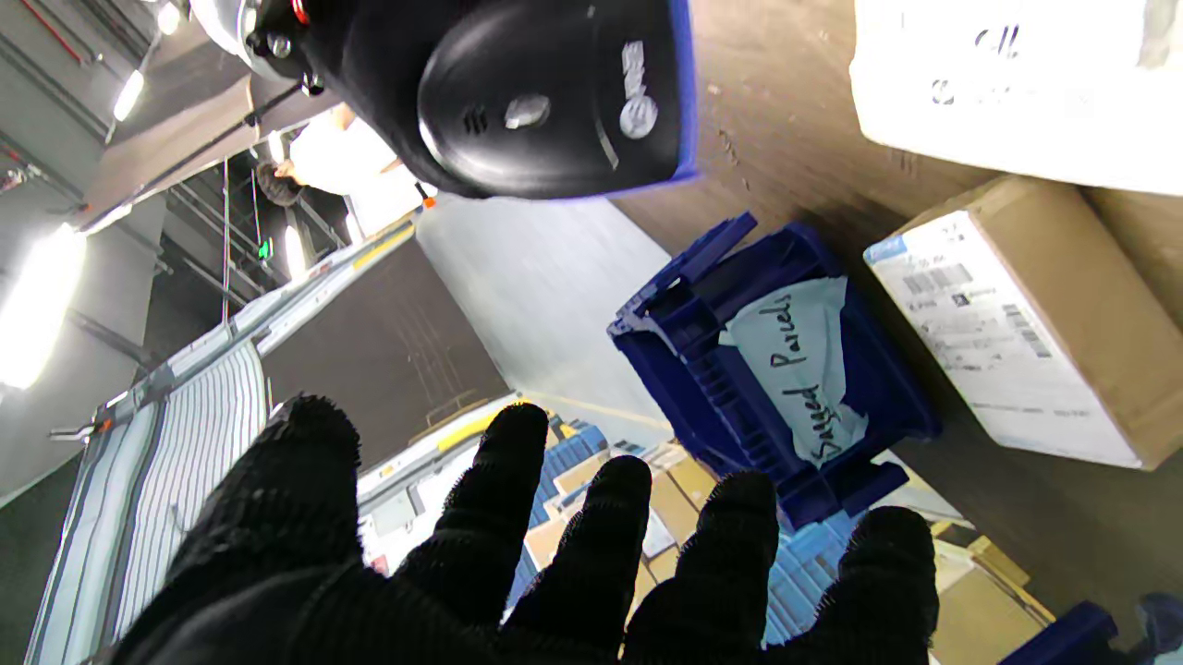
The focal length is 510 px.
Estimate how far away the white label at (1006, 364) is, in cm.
23.5
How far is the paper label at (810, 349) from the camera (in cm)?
37.2
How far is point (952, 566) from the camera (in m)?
0.481
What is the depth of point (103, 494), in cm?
86.0
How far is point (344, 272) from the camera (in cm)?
106.5
